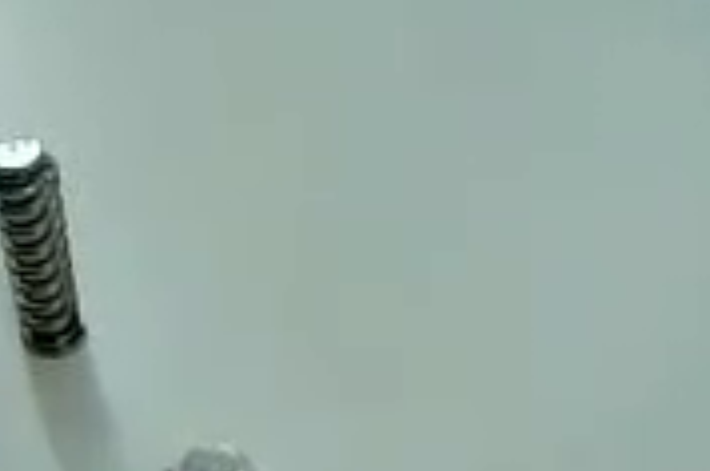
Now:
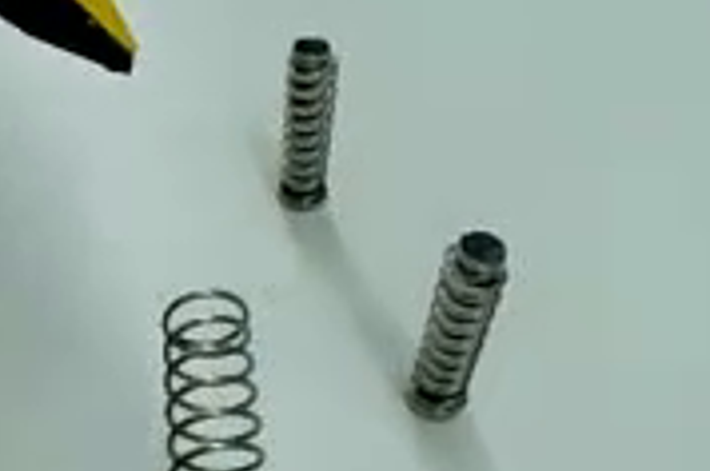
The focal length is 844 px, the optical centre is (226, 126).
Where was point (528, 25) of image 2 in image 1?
[379, 68]
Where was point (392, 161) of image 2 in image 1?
[192, 267]
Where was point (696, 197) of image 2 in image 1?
[600, 275]
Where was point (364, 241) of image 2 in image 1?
[147, 385]
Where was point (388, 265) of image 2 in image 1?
[177, 418]
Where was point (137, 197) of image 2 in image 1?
out of view
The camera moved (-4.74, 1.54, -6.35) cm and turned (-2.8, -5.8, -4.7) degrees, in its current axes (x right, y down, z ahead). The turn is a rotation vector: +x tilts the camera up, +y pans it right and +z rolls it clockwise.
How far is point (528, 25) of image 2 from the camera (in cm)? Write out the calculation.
Same point in image 1: (379, 68)
Lens distortion: too large to triangulate
Depth ≈ 36.8 cm
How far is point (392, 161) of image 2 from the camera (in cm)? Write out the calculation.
Same point in image 1: (192, 267)
Lens distortion: small
With the camera's turn undone = (192, 267) rotated by (2.8, 5.8, 4.7) degrees = (268, 225)
Parallax in x = 268 − 392 = -124 px
Pixels from centre = 268 − 226 = 42 px
Depth = (focal length × move right − pixels from centre × move ahead) / parallax = (844 × (-4.74) − 42 × (-6.35)) / (-124) = (-4000.56 − (-266.7)) / (-124) = -3733.86 / (-124) = 30.1 cm
